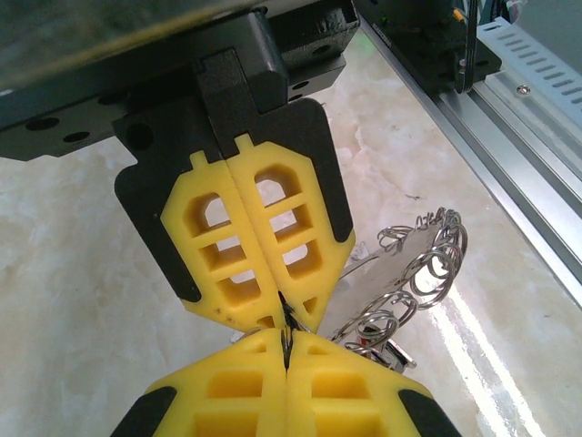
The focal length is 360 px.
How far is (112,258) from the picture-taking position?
0.878 ft

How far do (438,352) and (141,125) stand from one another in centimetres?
19.2

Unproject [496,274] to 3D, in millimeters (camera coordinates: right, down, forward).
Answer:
(130, 32, 217)

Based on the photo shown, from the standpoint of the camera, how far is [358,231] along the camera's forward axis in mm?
248

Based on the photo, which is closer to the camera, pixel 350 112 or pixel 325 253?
pixel 325 253

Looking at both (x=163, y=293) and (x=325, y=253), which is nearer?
(x=325, y=253)

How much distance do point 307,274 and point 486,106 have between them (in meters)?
0.271

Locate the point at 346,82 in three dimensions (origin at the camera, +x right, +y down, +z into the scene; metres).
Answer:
(0.058, -0.130, 0.334)

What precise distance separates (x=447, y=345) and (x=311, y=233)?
0.150 meters

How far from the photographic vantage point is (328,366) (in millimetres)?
73

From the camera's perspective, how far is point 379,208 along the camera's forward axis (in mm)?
255

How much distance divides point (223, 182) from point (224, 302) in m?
0.033

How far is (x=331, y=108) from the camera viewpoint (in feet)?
1.042

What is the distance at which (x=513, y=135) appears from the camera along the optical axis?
0.894 ft

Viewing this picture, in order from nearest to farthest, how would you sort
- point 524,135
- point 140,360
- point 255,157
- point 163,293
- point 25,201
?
point 255,157 → point 140,360 → point 163,293 → point 524,135 → point 25,201

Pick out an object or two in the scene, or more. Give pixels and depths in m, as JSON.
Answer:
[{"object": "rail", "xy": [518, 147], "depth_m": 0.266}]

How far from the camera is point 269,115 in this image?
82mm

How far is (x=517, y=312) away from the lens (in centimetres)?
20.4
